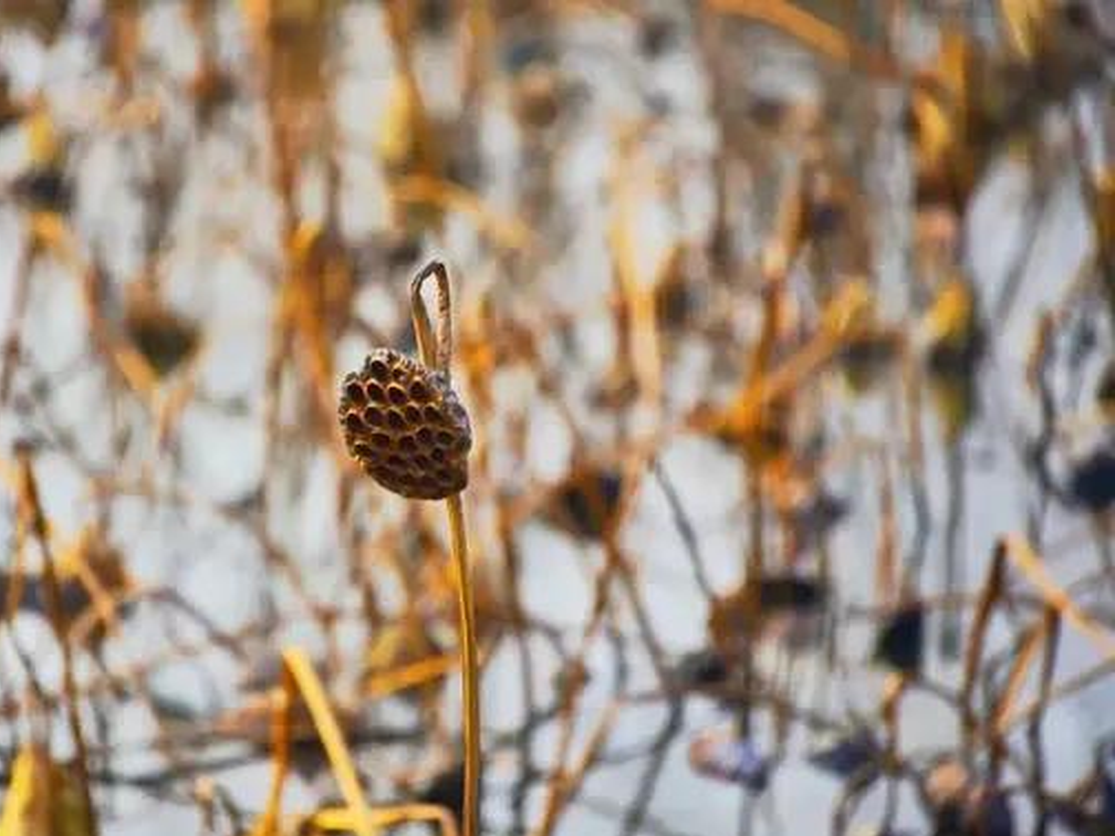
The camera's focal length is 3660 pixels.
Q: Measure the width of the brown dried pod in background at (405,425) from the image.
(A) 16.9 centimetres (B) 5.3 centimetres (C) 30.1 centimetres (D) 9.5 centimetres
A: D
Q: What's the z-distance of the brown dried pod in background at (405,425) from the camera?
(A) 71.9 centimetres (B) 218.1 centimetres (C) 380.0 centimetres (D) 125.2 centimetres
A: B
